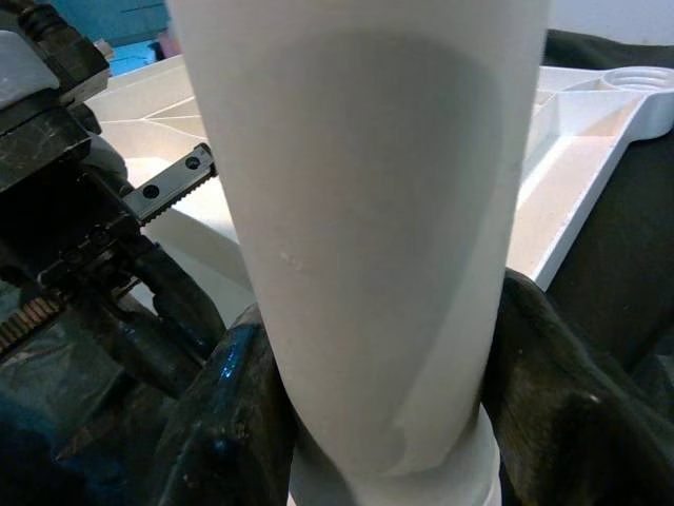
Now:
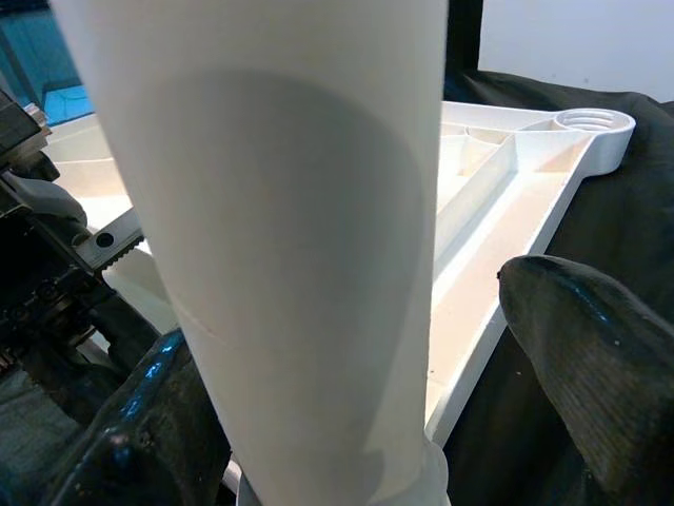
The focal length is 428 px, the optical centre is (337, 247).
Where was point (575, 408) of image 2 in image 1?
on the gripper
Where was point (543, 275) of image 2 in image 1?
on the gripper
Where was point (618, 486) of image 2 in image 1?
on the gripper
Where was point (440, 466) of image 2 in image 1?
on the gripper
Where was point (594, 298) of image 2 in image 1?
on the gripper
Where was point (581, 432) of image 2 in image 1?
on the gripper
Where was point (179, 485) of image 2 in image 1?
on the gripper
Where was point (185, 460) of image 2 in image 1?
on the gripper
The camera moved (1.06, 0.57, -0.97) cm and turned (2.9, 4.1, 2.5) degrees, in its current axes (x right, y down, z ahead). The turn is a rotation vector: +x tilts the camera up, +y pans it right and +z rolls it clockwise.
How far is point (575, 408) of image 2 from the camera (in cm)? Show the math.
Match in image 1: it moves with the camera, so can't triangulate
Estimated depth: about 6.9 cm
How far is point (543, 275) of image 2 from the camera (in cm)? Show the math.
Match in image 1: it moves with the camera, so can't triangulate
Estimated depth: about 8.2 cm
